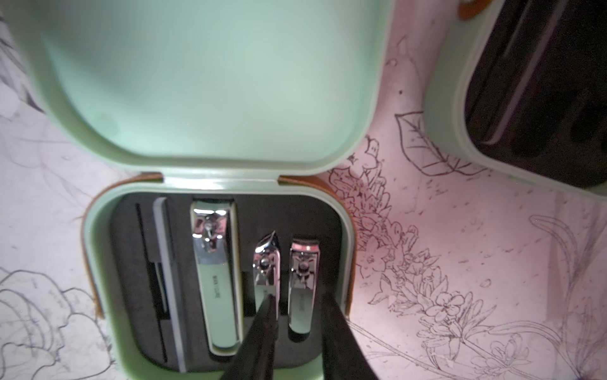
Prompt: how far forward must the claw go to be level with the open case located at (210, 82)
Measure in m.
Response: 0.021 m

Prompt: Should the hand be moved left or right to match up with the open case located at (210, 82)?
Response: left

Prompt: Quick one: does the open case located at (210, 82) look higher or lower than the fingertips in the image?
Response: higher

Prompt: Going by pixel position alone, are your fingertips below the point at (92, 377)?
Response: no

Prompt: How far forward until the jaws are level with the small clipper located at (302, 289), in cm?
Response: 0.9 cm

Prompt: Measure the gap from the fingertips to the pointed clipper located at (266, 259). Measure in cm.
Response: 2.5 cm

